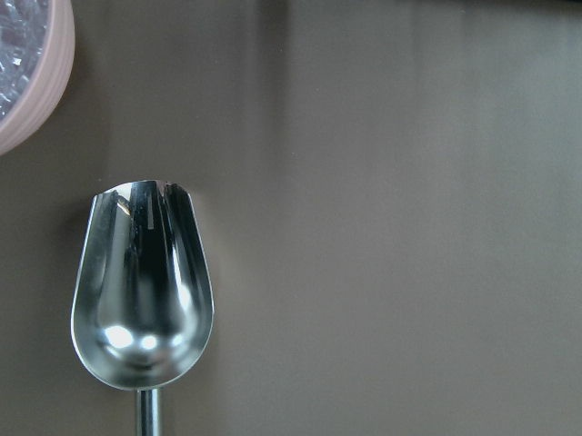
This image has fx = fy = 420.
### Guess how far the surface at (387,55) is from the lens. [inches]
13 in

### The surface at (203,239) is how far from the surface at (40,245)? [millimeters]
124 mm

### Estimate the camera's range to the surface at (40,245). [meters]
0.32 m

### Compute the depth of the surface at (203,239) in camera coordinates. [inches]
13 in

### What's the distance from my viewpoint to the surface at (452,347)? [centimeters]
35 cm

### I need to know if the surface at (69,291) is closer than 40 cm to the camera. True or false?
true

